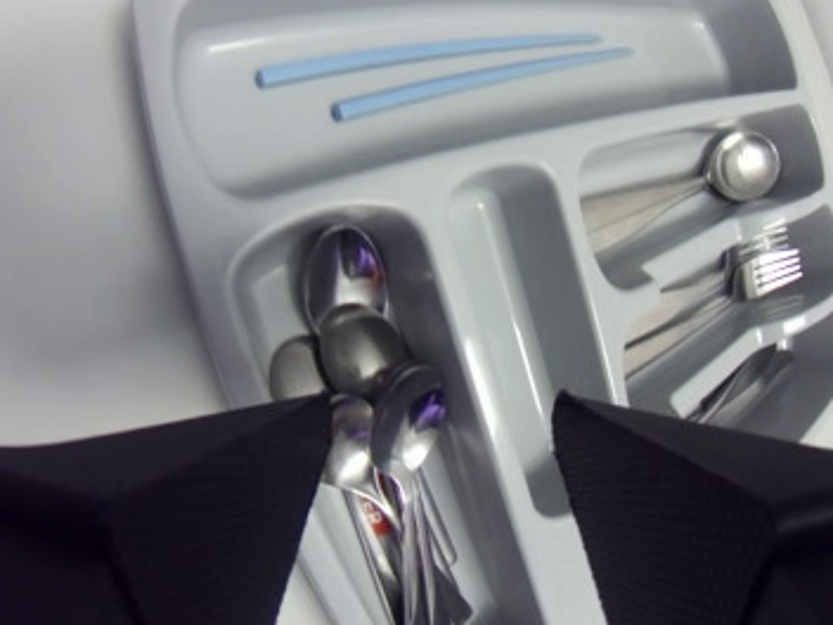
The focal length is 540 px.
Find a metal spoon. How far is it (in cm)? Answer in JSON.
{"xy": [341, 268], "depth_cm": 16.9}
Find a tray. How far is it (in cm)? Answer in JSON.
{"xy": [415, 84], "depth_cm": 20.3}
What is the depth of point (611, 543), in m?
0.09
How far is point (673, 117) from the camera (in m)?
0.21
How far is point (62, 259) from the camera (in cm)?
14.0
